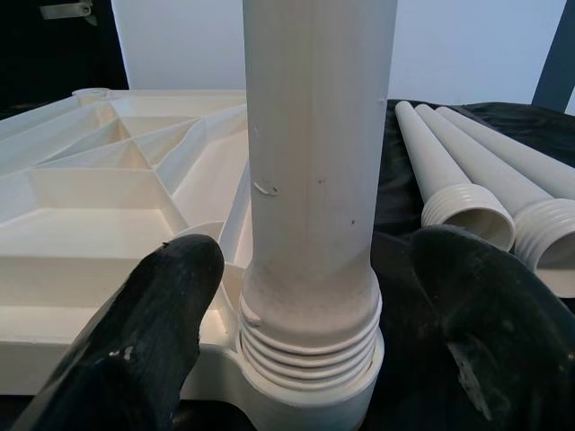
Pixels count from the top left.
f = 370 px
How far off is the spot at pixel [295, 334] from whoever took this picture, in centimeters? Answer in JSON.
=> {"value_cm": 9.3}
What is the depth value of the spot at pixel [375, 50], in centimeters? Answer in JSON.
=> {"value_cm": 7.3}
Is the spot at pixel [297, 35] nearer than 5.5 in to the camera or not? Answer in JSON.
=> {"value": true}
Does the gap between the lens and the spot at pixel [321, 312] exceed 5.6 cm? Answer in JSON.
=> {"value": true}
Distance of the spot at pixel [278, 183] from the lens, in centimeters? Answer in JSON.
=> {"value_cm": 8.2}
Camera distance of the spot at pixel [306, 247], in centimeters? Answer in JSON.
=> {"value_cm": 8.7}
